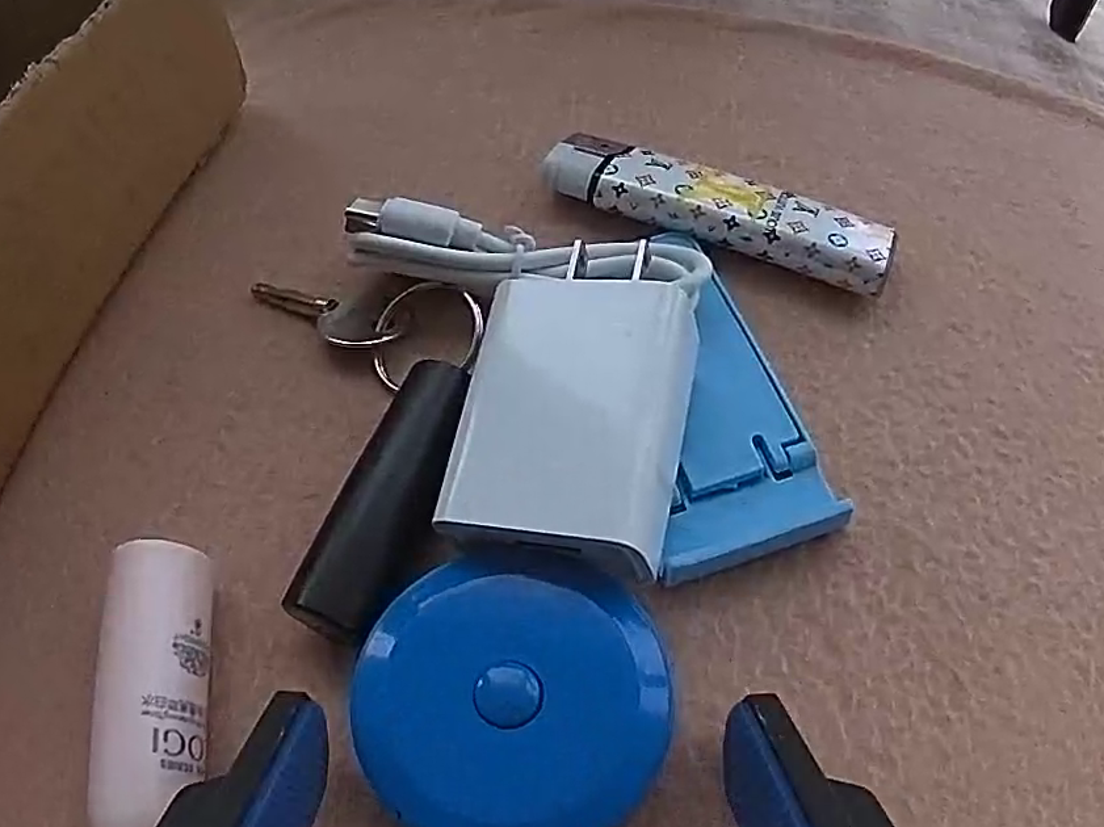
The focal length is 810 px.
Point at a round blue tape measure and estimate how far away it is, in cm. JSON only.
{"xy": [515, 679], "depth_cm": 11.8}
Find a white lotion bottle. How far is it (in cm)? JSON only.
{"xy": [150, 655], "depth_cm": 12.0}
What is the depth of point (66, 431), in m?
0.165
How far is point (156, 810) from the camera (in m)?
0.109
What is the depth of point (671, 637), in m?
0.133
